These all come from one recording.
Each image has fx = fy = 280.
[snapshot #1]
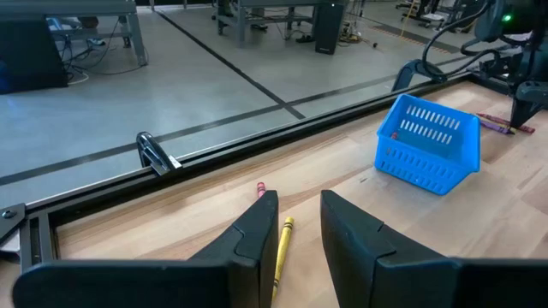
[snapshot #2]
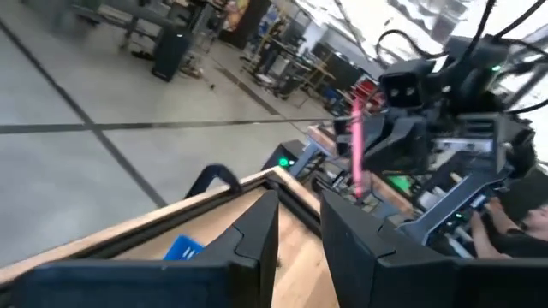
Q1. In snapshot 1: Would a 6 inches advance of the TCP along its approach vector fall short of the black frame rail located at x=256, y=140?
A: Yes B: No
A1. A

